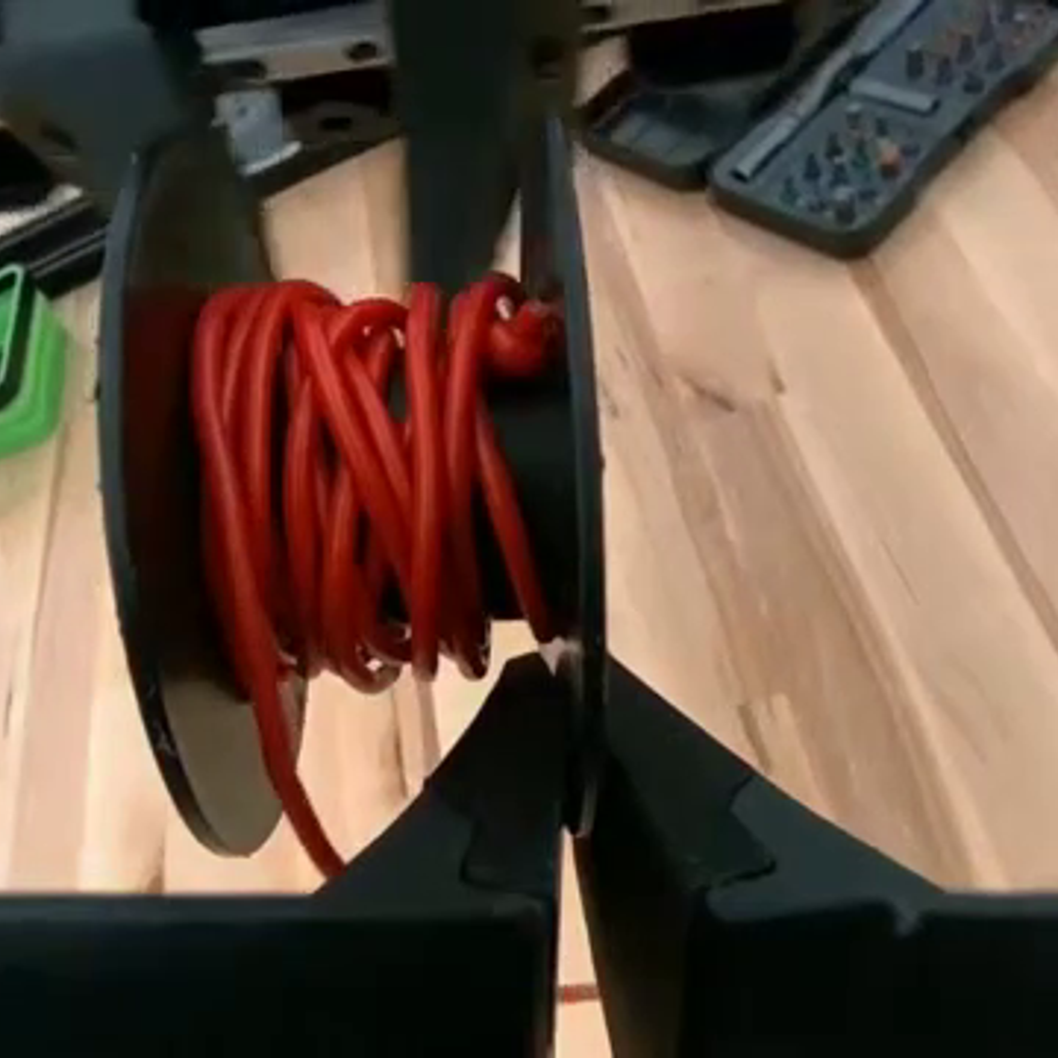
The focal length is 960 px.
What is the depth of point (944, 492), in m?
0.36
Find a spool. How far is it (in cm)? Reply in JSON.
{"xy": [154, 260], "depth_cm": 9.4}
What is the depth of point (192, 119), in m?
0.15
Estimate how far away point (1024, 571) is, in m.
0.34
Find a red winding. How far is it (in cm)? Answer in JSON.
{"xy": [342, 486], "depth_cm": 9.8}
